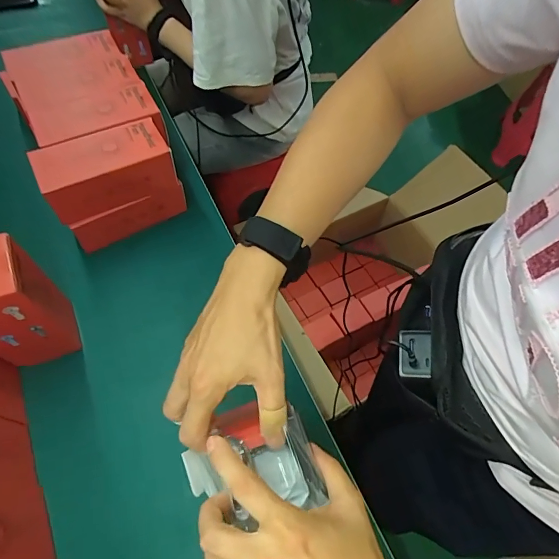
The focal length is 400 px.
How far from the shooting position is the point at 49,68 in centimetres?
61.3

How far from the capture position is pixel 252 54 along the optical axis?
71.3cm

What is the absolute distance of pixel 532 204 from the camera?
221 mm

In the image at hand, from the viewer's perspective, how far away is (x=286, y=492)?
0.991ft

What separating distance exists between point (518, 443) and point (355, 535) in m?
0.172

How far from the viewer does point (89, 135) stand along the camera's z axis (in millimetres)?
559

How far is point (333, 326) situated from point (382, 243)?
409 mm

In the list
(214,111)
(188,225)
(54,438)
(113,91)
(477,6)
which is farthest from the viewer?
(214,111)

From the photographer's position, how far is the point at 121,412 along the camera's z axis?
0.604 meters

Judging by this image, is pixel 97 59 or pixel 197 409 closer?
pixel 197 409

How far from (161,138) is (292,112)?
435 mm

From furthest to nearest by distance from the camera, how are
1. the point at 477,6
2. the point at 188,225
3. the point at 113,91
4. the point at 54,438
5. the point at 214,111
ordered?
the point at 214,111, the point at 188,225, the point at 113,91, the point at 54,438, the point at 477,6

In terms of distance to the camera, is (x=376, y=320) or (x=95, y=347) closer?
(x=95, y=347)

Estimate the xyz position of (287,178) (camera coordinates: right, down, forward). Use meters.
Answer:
(0.007, -0.082, 0.322)

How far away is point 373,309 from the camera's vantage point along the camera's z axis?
1032mm

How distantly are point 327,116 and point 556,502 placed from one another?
40.1 cm

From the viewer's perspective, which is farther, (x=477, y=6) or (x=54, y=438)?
(x=54, y=438)

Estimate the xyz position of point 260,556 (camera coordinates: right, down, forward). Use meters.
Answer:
(-0.012, 0.176, 0.253)

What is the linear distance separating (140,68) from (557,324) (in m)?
0.963

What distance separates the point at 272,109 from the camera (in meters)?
0.890

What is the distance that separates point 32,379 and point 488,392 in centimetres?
57.0

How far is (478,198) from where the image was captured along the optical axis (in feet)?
4.045

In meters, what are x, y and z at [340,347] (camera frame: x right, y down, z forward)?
(0.153, 0.170, 0.994)
